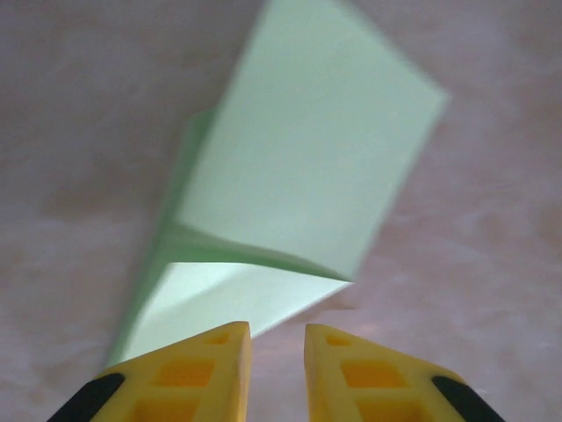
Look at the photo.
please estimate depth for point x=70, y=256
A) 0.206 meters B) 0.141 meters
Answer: B) 0.141 meters
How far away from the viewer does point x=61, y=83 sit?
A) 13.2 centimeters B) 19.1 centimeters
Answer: A) 13.2 centimeters
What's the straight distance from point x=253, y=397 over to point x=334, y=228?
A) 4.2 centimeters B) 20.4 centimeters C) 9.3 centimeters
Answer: C) 9.3 centimeters
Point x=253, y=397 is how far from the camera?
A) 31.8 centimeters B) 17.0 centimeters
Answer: B) 17.0 centimeters
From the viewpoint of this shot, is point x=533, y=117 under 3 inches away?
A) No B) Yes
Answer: A) No
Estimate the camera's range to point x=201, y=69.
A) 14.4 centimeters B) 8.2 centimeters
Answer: A) 14.4 centimeters
